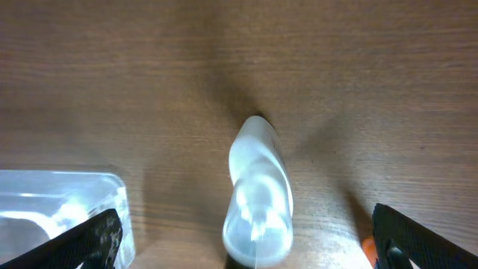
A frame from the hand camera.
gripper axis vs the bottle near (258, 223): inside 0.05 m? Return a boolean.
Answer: true
